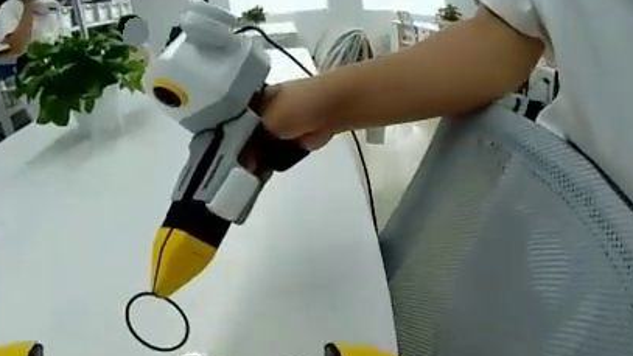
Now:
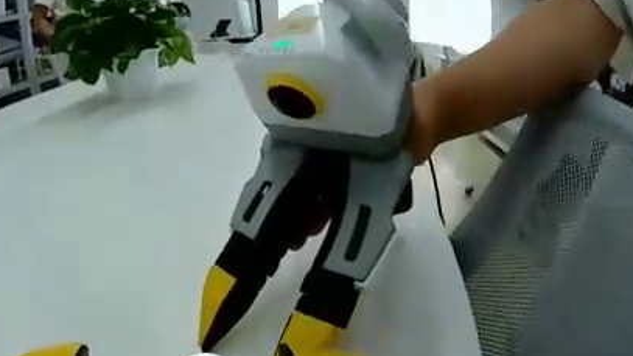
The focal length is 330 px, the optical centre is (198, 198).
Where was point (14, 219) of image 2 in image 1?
[30, 272]
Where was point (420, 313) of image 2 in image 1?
[344, 303]
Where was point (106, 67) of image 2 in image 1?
[74, 108]
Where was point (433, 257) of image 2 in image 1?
[360, 254]
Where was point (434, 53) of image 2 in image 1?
[390, 20]
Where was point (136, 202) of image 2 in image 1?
[124, 243]
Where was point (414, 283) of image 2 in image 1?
[341, 279]
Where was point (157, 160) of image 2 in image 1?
[134, 199]
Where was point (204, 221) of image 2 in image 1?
hidden
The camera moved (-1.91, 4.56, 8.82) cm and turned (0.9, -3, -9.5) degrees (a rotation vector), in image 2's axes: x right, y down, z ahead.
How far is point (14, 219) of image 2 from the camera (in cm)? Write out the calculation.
In image 1: (30, 272)
Lens distortion: too large to triangulate
Estimated depth: about 31.6 cm
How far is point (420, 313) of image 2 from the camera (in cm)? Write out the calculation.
In image 1: (344, 303)
Lens distortion: too large to triangulate
Estimated depth: about 17.7 cm
